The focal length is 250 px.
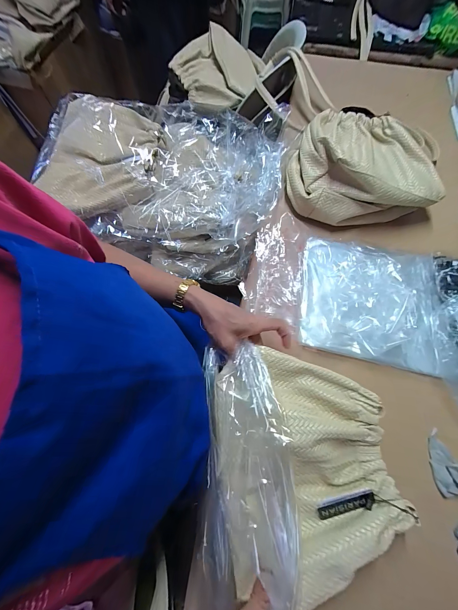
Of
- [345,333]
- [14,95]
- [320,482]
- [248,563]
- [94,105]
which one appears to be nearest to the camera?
[248,563]

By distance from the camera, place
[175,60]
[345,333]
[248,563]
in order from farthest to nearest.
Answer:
[175,60]
[345,333]
[248,563]

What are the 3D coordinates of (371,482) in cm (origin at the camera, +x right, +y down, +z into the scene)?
(18.7, 23.5, 32.5)

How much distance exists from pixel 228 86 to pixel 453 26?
2.622 ft

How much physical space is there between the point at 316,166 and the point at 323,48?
2.670 feet

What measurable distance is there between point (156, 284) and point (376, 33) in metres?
1.302

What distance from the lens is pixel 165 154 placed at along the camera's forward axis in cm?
52.9

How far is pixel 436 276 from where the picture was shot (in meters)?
0.468

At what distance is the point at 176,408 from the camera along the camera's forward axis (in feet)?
0.780

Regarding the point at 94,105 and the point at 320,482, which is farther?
the point at 94,105

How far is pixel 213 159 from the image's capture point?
0.584 meters

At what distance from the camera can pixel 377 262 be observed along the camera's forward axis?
0.441m

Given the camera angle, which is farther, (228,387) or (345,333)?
(345,333)

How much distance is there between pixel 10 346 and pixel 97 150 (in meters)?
0.574

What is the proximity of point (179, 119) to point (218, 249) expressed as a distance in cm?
31.4

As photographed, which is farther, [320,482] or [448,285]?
[448,285]

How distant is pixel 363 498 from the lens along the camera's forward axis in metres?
0.313

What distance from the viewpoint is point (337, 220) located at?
1.636 feet

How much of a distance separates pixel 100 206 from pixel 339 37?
1.095 metres

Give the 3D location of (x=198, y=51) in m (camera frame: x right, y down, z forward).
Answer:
(-0.099, -0.826, 0.802)

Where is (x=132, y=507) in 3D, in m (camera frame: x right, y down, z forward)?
(-0.080, 0.167, 0.203)

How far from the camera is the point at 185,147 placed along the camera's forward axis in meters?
0.568

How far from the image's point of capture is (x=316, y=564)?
0.936 feet
